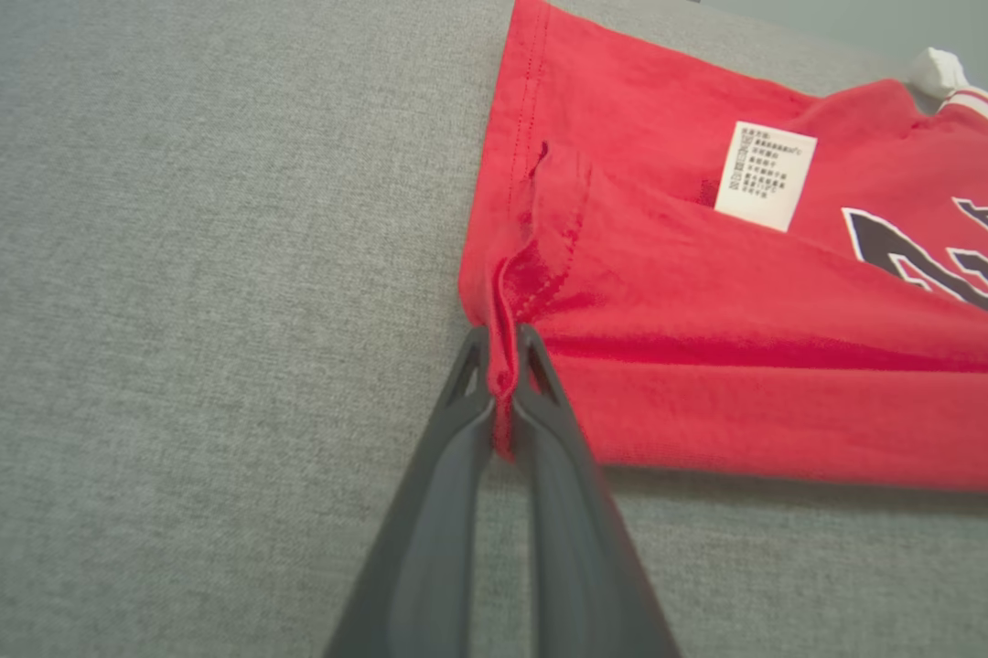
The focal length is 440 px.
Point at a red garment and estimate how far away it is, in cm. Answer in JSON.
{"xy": [755, 355], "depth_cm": 12.1}
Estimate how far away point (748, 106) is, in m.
0.215
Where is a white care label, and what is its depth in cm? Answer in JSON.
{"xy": [770, 153], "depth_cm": 14.6}
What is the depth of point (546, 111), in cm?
18.3
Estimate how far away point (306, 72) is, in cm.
18.8
